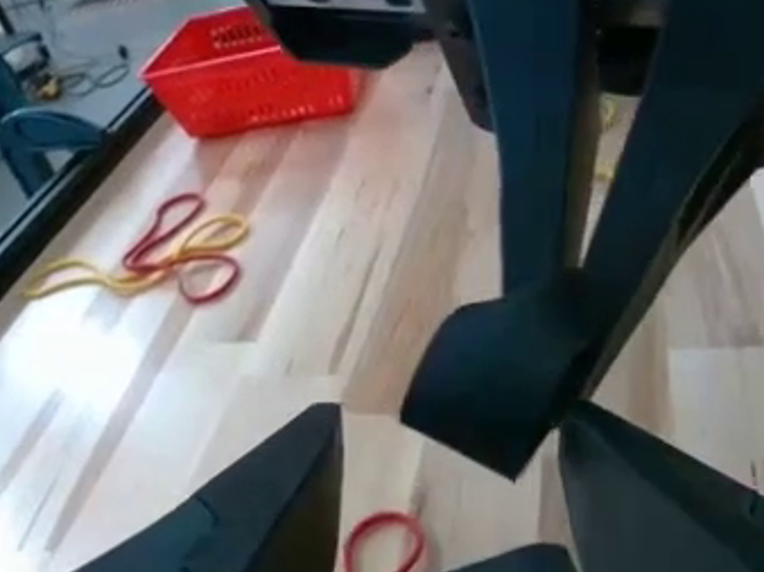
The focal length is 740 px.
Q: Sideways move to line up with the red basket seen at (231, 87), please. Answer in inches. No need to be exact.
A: left 5
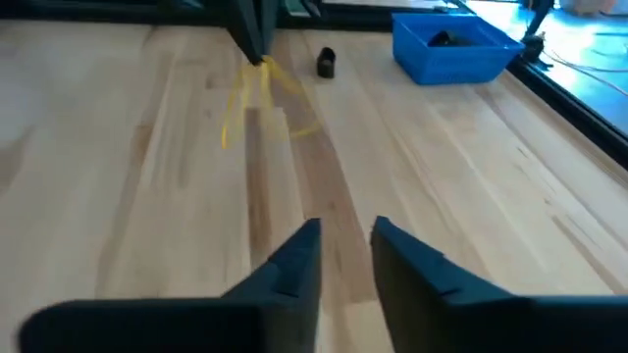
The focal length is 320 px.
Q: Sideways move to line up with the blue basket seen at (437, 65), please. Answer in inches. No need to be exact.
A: right 5
